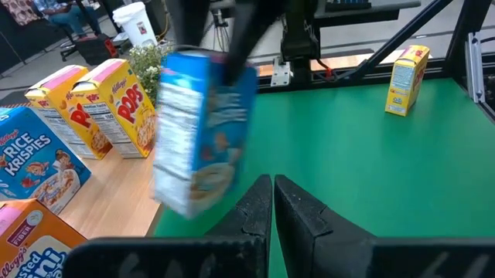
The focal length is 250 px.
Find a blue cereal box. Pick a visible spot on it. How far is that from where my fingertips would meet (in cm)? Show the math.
Where the fingertips would meet: pixel (272, 184), depth: about 11.0 cm
Blue cereal box: pixel (205, 108), depth: about 16.9 cm
Forward = object depth - fingertip depth = 16.9 - 11.0 = 5.9 cm
Right of the fingertips: about -4.0 cm
Down from the fingertips: about -4.1 cm
Straight-line distance = sqrt(forward^2 + right^2 + down^2) = sqrt(5.9^2 + (-4.0)^2 + (-4.1)^2) = 8.2 cm
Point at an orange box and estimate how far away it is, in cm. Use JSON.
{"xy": [39, 239], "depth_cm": 16.6}
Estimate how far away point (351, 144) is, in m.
0.503
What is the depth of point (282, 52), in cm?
61.3
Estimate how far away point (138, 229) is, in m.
0.274
